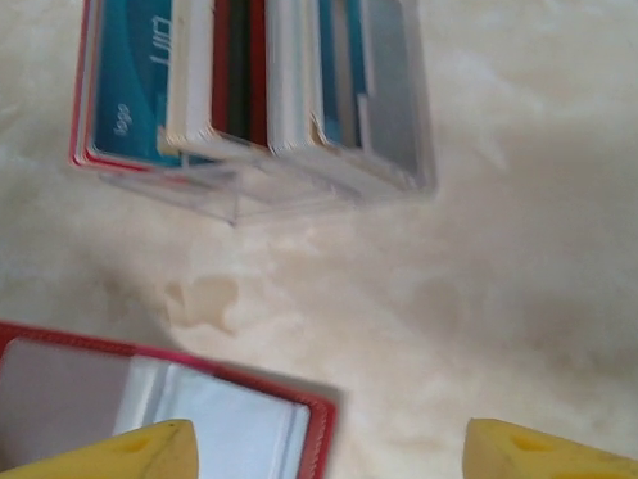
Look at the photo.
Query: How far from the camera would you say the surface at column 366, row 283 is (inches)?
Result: 8.3
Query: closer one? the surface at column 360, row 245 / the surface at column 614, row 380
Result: surface at column 614, row 380
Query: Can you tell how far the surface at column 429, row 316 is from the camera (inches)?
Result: 7.9
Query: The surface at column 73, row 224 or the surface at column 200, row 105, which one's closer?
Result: surface at column 200, row 105
